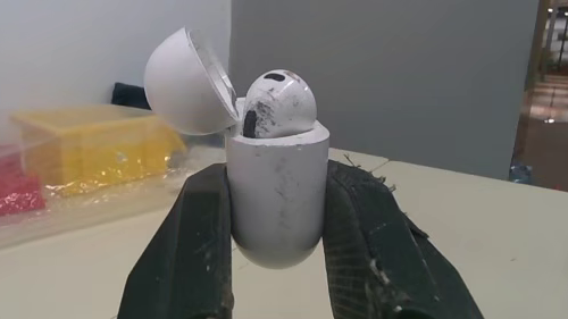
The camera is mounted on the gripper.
1. Putting the seated bud into the spot the lid currently occupies means moving it which way in the image, right or left?
left
2. Scanning the photo from its left edge to its right, does the centre come before or after the lid?
after
